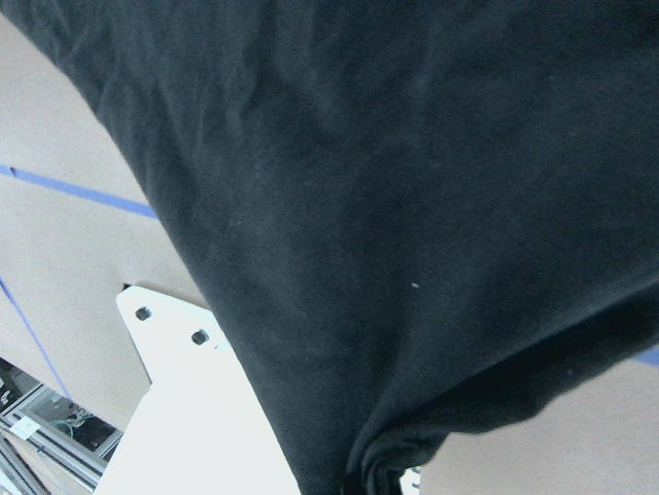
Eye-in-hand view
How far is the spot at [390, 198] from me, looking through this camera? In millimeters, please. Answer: 209 mm.
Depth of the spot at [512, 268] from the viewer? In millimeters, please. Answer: 193 mm.
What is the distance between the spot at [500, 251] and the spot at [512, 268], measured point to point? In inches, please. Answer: 0.3 in.
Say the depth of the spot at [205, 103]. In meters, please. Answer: 0.238 m.
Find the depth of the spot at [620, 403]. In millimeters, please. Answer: 228 mm.
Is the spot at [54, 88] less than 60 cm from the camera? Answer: Yes.
